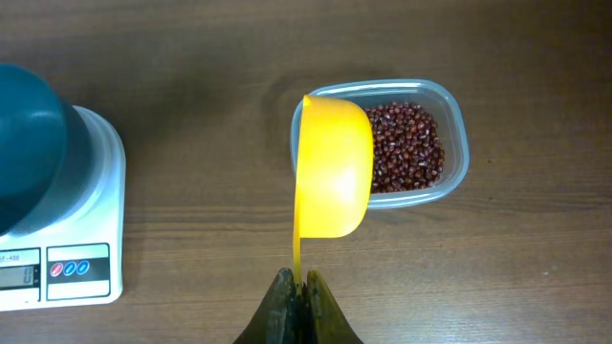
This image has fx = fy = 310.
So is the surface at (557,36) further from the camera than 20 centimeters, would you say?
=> yes
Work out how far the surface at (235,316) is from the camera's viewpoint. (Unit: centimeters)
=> about 32.4 centimeters
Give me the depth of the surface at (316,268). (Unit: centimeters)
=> about 33.3 centimeters
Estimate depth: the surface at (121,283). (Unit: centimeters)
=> about 32.8 centimeters
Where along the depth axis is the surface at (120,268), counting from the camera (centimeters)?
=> about 32.8 centimeters
